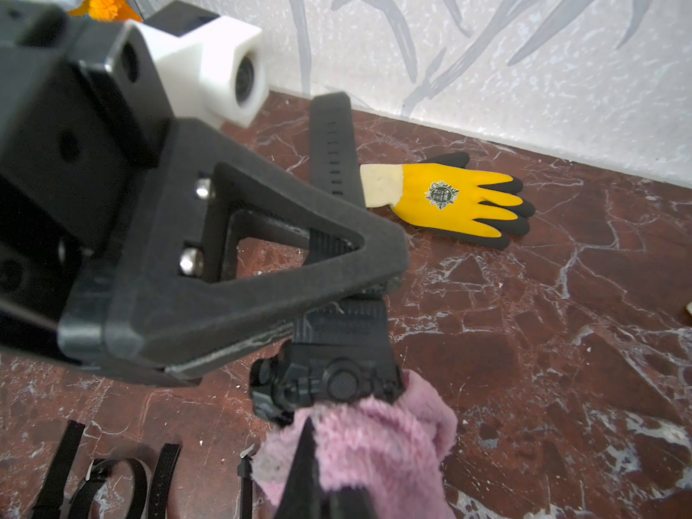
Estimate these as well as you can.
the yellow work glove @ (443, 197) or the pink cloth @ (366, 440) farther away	yellow work glove
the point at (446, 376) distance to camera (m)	0.321
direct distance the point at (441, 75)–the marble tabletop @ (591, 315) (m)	0.378
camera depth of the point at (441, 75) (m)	0.482
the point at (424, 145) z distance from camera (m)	0.491
